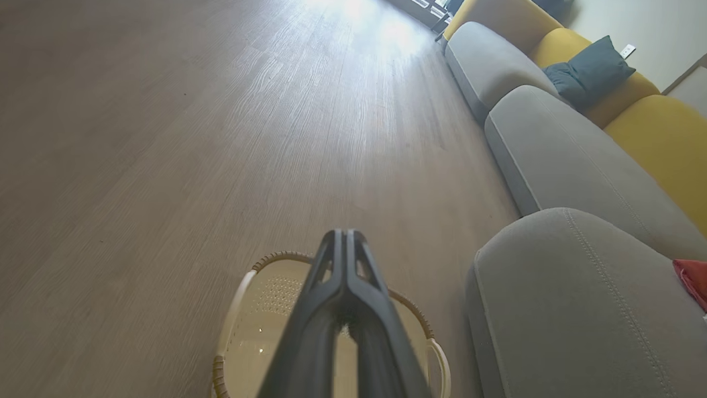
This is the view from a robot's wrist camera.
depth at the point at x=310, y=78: 1.21 m
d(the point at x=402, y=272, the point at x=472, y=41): 1.92 m
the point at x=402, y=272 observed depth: 0.78 m
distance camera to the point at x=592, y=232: 0.58 m
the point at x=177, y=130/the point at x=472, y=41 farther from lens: The point at x=472, y=41
